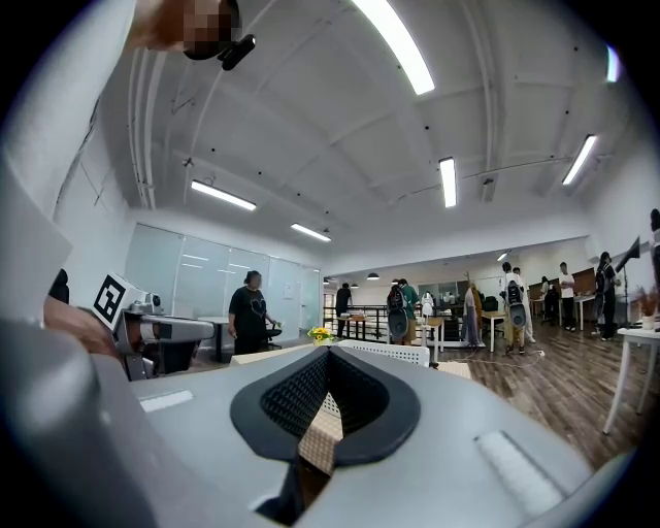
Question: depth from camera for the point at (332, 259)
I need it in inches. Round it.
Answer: 211 inches

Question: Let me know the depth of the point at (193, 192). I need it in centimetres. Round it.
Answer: 264 centimetres

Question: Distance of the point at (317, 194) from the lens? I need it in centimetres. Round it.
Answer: 352 centimetres

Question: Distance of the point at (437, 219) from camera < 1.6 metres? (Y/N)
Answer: N

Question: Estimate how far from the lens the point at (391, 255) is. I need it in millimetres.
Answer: 4037 millimetres

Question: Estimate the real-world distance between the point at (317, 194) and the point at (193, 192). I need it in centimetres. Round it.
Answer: 291 centimetres

